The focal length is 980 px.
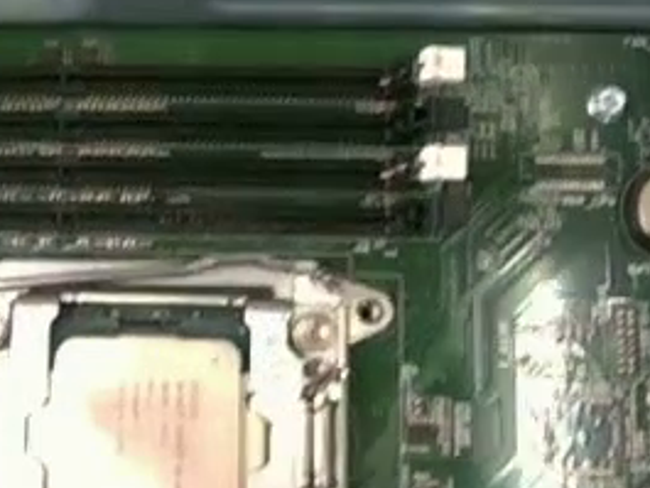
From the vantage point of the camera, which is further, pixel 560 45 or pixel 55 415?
pixel 560 45

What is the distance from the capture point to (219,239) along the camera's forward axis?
0.688ft

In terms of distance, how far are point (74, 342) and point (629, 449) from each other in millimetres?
119

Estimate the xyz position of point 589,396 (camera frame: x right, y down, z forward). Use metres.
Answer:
(0.055, 0.033, 0.218)

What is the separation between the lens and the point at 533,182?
0.223 m

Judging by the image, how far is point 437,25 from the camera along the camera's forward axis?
0.733 feet

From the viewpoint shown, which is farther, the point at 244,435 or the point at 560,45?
the point at 560,45

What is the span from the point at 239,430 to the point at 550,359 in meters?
0.069

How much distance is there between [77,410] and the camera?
0.641 ft

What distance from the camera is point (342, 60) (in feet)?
0.716

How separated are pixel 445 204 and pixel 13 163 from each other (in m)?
0.091

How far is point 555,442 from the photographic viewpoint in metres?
0.216

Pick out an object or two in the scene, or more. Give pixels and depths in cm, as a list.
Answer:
- black socket (148,435): 19.6 cm

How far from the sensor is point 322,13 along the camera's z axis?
215mm

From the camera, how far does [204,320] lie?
204mm

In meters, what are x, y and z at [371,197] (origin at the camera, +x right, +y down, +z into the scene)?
(0.009, -0.010, 0.214)

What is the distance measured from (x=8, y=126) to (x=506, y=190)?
10.9cm
